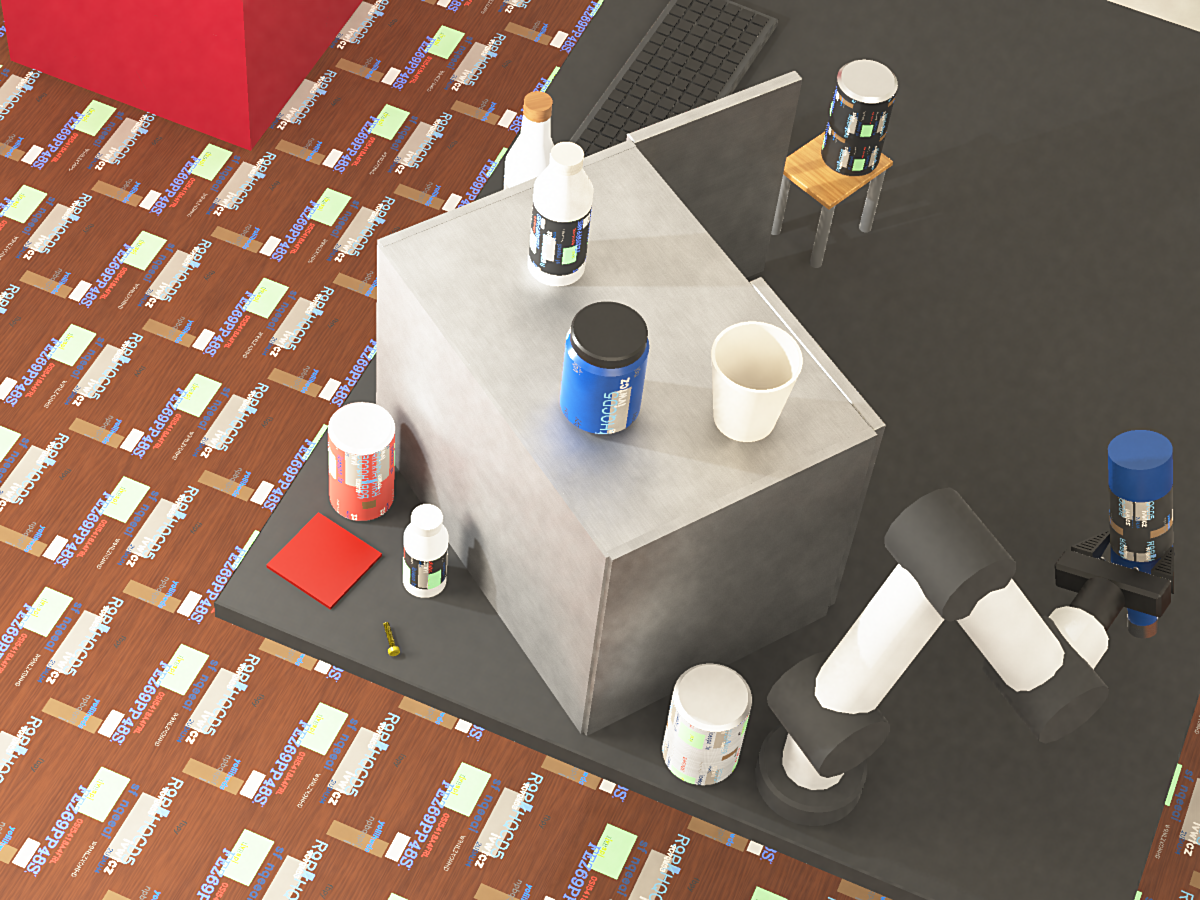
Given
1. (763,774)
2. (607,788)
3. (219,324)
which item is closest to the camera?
(763,774)

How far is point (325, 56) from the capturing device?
3.843 metres

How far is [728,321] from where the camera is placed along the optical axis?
7.325 ft

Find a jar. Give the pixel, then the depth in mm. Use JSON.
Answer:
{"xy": [604, 367], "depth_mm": 2062}

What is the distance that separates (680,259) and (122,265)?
1497 mm

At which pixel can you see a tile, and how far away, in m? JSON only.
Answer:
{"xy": [324, 560], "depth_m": 2.392}

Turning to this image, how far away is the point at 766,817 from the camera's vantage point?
7.417 ft

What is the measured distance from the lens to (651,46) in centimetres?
286.4

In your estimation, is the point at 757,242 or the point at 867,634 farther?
the point at 757,242

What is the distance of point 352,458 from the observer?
92.17 inches

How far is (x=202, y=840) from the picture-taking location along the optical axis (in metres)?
2.983

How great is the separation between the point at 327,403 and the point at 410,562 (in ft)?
3.642

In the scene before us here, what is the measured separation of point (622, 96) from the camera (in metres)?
2.808

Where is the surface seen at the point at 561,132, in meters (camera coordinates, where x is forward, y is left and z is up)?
(2.788, 0.045, 0.374)

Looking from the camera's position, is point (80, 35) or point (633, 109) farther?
point (80, 35)

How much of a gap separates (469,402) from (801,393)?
1.012ft

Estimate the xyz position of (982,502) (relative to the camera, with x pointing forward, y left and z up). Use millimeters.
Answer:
(2508, -406, -56)

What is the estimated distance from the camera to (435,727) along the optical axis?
10.195 ft

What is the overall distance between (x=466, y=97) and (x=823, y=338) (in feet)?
4.418
